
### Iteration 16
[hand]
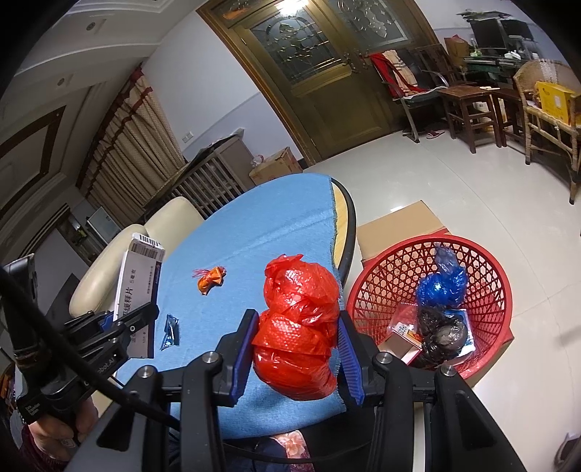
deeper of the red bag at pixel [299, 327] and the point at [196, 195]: The point at [196, 195].
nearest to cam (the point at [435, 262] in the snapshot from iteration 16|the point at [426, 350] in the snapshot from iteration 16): The point at [426, 350] in the snapshot from iteration 16.

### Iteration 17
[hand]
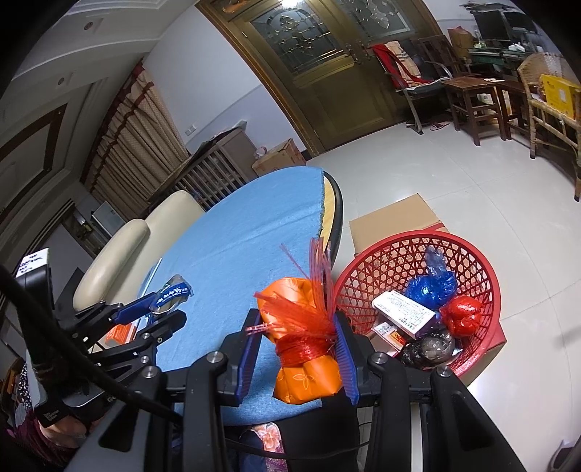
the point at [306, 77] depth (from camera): 206.2 cm.
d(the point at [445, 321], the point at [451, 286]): 5.5 cm.
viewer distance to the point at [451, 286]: 26.5 cm.
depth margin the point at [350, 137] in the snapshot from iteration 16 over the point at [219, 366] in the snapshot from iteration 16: 238.7 cm.
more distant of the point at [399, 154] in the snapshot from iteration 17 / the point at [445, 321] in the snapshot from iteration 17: The point at [399, 154] in the snapshot from iteration 17.
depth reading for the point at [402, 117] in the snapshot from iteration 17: 214.4 cm.
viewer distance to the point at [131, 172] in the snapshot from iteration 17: 295.3 cm.
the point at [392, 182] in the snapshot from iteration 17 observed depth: 144.6 cm.
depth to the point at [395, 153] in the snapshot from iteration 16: 185.6 cm.
